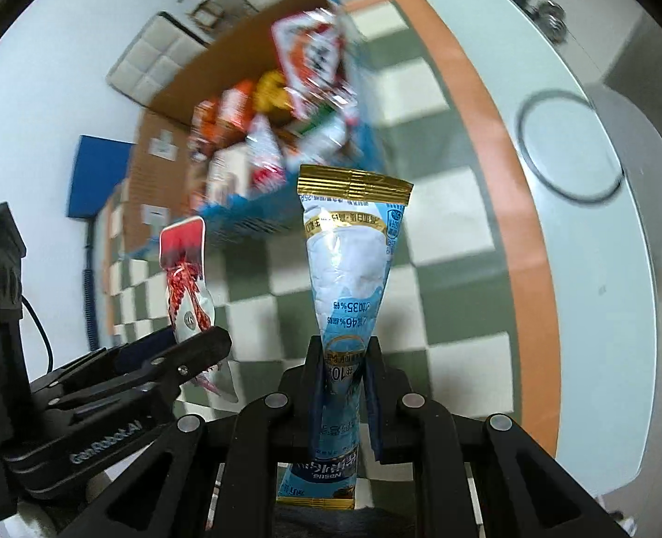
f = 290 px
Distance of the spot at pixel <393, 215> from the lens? Looking through the camera, the spot at pixel <393, 215> is about 10.4 centimetres away.
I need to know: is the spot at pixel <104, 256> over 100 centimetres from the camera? No
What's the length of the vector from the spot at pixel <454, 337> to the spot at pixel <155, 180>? A string stretched from the spot at pixel <454, 337> to the spot at pixel <155, 180> would measure 48.8 centimetres.
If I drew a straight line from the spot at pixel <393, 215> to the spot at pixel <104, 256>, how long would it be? Taking depth into account, the spot at pixel <393, 215> and the spot at pixel <104, 256> are 88.5 centimetres apart.
